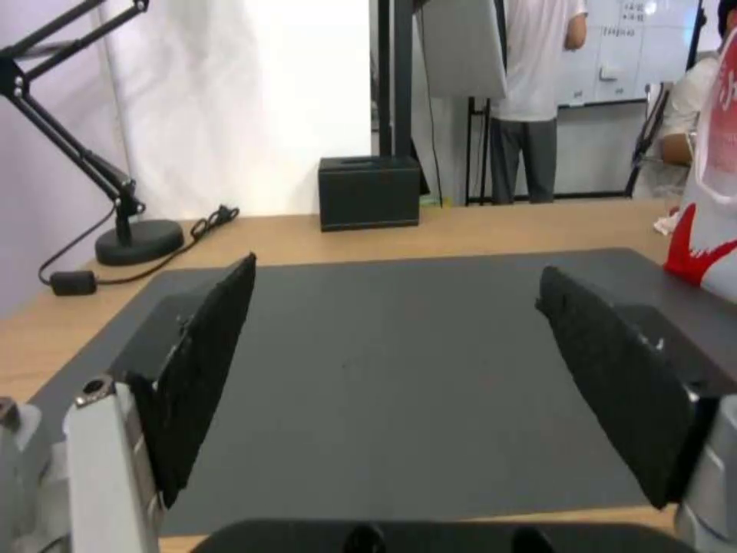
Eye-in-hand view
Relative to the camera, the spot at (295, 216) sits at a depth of 84.7 cm.
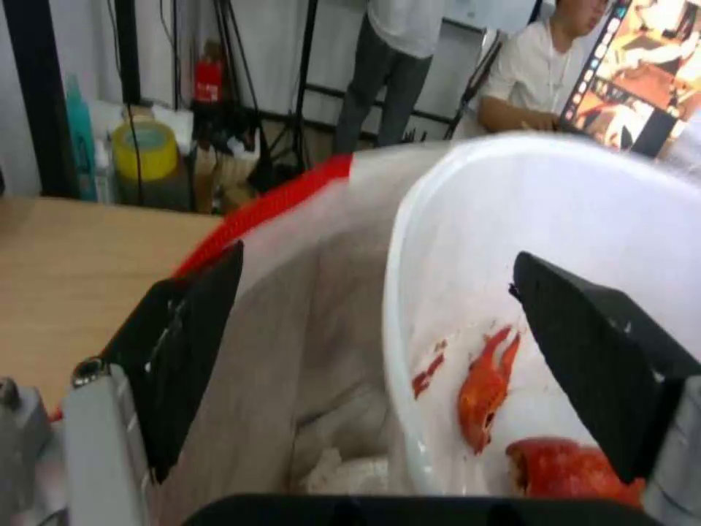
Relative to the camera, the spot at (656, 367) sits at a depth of 7.6 cm.
